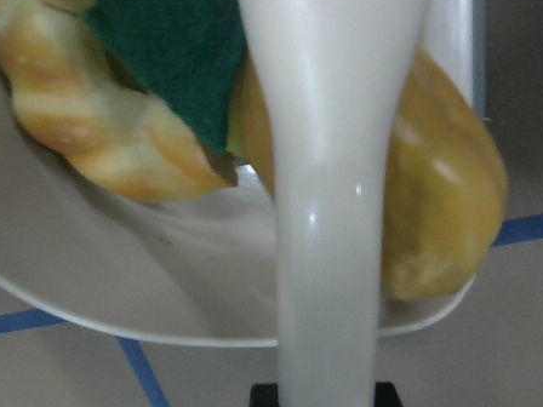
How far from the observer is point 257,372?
0.259 m

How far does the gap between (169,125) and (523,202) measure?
128 mm

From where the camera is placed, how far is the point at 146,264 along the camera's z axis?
197mm

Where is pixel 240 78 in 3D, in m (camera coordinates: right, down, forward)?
(-0.008, -0.034, 0.151)

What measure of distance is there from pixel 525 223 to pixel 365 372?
11.2cm

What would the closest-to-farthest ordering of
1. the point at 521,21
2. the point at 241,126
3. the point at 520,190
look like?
the point at 241,126 → the point at 521,21 → the point at 520,190

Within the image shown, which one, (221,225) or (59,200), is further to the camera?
(221,225)

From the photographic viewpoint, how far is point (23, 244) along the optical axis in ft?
0.527

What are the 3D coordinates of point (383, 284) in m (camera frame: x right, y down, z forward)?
(0.032, 0.023, 0.160)

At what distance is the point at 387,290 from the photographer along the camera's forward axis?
162 mm

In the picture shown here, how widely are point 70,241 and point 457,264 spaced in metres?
0.118

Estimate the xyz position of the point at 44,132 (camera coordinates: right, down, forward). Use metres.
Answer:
(-0.069, -0.022, 0.173)

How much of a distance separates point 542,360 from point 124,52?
0.197 metres

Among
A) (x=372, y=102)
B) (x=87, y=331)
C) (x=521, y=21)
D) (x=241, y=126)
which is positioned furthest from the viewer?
(x=87, y=331)

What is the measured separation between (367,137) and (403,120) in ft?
0.095

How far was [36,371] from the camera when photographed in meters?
0.284

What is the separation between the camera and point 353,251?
4.53 inches

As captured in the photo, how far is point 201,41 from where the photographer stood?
0.154 metres

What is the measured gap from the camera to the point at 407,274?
15.5cm

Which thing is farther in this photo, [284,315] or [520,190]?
[520,190]

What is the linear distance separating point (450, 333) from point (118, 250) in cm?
13.6

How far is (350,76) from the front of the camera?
0.103 meters

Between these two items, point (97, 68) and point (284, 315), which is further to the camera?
point (97, 68)
